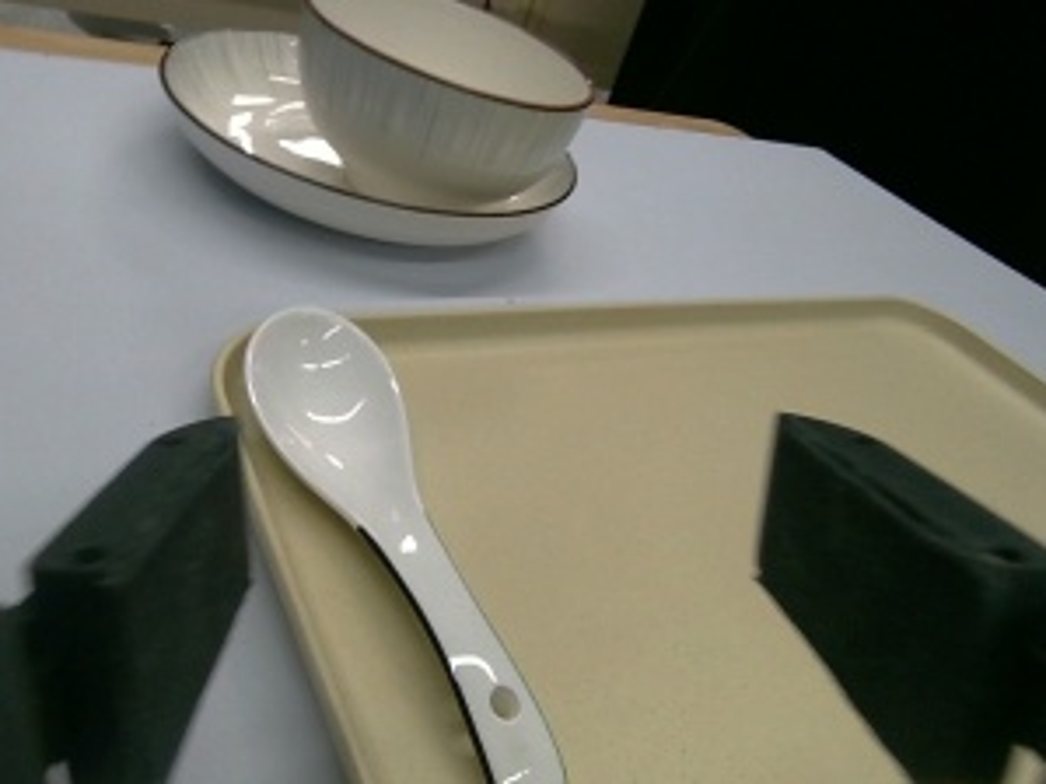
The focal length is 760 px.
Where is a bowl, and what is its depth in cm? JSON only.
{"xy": [449, 99], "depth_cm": 24.8}
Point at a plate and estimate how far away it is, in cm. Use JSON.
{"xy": [229, 71], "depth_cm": 34.0}
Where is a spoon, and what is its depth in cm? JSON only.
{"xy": [320, 379], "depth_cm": 20.0}
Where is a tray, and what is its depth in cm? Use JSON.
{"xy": [592, 411], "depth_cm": 25.2}
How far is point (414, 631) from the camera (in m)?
0.17
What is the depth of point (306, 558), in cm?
17.7
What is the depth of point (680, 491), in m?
0.23
